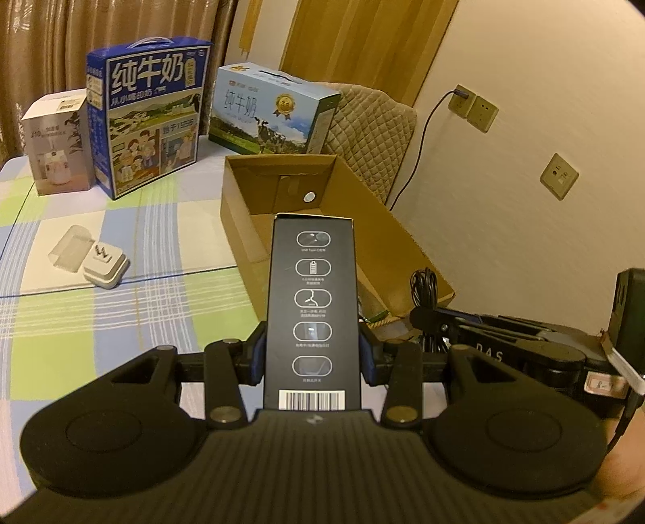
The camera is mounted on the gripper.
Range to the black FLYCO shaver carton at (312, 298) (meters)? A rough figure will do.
The distance from the camera to the black FLYCO shaver carton at (312, 298) is 0.14 meters.
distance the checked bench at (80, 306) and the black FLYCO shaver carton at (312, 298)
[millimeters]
The straight-line distance between the checked bench at (80, 306) and the black FLYCO shaver carton at (312, 298) is 390 millimeters.
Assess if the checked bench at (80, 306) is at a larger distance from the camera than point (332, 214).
No.
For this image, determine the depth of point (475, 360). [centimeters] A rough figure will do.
Point (475, 360) has a depth from the camera of 8 centimeters.
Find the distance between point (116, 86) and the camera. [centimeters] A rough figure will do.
The range from the camera to point (116, 86) is 34 centimeters.
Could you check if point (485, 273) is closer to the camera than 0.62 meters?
No.
